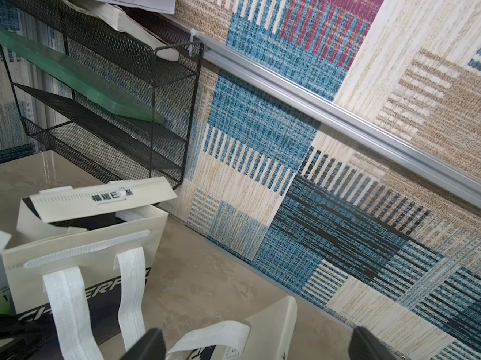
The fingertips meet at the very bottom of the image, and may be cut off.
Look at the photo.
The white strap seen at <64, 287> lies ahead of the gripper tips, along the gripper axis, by 4.4 inches.
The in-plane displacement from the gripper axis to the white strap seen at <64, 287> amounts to 7.2 inches to the left and 3.2 inches down.
